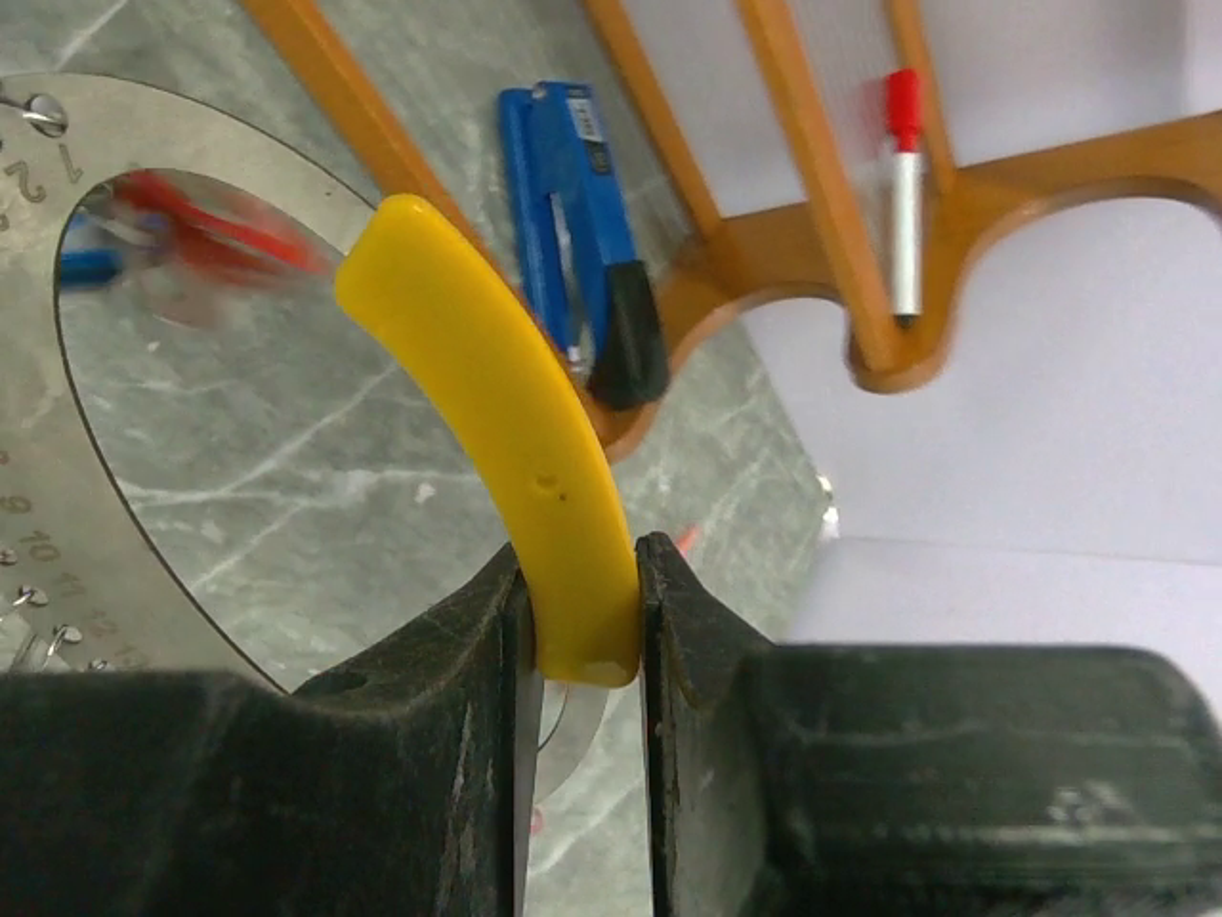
Query: Before I pick it up, is the stapler wider than 10 centimeters? (yes/no)
Result: no
